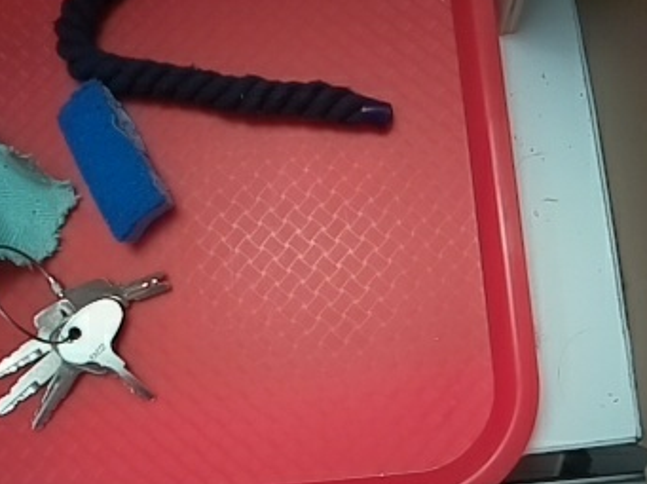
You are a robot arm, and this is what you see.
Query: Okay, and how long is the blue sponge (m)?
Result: around 0.072 m
